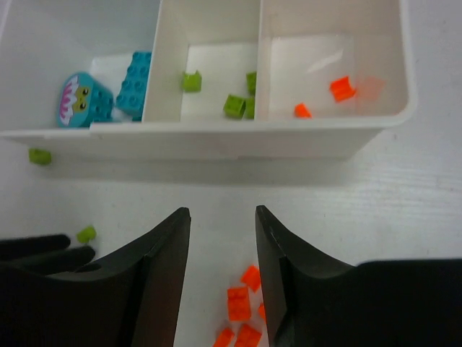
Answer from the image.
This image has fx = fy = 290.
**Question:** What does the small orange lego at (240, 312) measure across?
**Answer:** Roughly 0.7 in.

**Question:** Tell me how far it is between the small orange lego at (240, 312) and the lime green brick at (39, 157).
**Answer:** Roughly 10.3 in.

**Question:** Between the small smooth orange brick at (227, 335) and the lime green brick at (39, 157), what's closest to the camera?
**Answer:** The small smooth orange brick.

